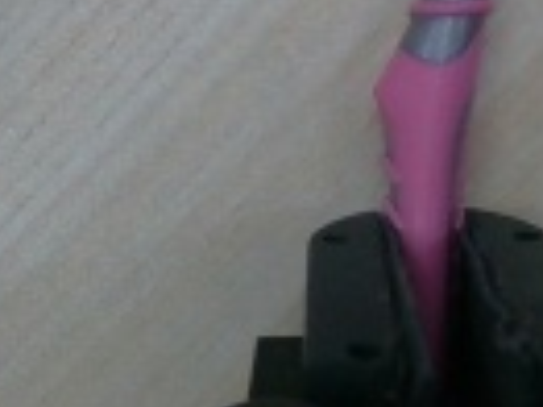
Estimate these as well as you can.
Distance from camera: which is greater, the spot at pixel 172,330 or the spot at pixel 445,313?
the spot at pixel 172,330
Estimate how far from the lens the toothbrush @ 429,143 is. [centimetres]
9.0 centimeters
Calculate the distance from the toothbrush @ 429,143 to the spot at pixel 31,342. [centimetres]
5.8 centimeters
